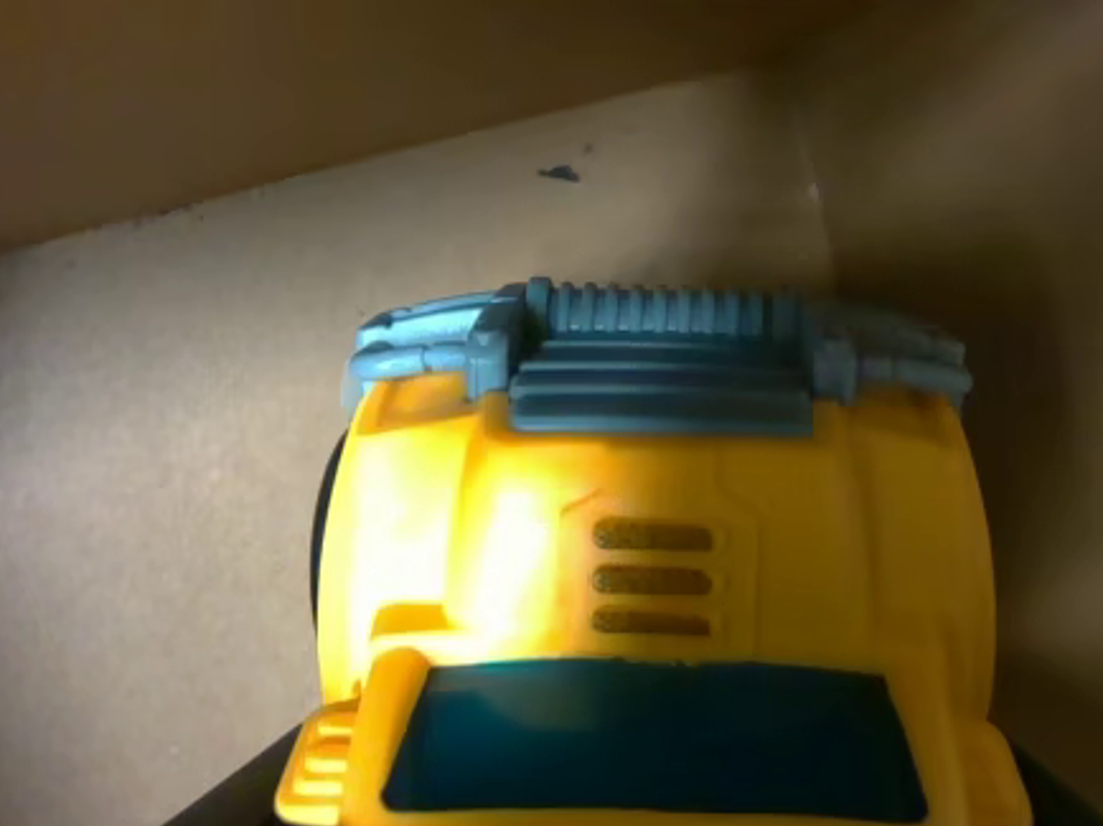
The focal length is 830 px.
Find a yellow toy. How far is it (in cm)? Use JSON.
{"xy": [654, 560], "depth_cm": 6.4}
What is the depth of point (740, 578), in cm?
6.4
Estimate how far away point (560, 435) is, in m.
0.066
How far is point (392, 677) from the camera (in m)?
0.063
